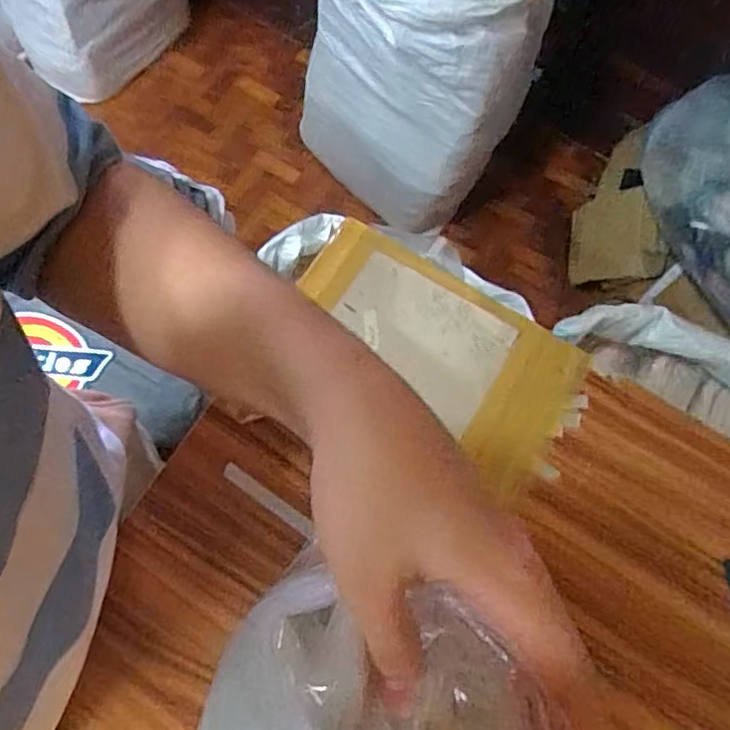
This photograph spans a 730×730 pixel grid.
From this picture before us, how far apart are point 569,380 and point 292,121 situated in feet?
4.036

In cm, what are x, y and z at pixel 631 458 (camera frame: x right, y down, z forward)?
(22.9, 7.8, 57.0)

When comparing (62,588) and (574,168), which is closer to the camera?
(62,588)

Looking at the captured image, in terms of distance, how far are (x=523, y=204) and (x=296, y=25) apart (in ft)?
2.572

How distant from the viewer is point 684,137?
3.924 ft

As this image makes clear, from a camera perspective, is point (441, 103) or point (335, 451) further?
point (441, 103)

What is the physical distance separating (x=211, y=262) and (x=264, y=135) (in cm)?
138.9

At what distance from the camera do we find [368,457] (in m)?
0.235

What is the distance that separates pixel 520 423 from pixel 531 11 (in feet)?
2.349

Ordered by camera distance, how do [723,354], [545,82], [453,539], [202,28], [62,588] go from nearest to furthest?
[453,539] → [62,588] → [723,354] → [202,28] → [545,82]

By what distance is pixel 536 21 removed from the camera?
3.124 ft

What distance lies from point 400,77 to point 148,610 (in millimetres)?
961

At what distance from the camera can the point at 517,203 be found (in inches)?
64.43

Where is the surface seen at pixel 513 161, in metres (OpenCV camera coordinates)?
(0.399, -0.558, 1.681)

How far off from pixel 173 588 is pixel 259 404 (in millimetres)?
287

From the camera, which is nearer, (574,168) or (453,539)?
(453,539)

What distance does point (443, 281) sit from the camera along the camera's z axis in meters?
0.593

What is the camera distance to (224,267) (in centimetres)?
29.3

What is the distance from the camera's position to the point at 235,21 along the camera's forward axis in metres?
1.579

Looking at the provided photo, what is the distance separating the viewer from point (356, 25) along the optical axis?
41.21 inches

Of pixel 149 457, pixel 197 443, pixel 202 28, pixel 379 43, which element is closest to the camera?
pixel 197 443

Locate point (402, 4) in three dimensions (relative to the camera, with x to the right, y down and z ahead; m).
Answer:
(0.058, -0.567, 0.936)

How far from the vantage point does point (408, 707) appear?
26.3 centimetres
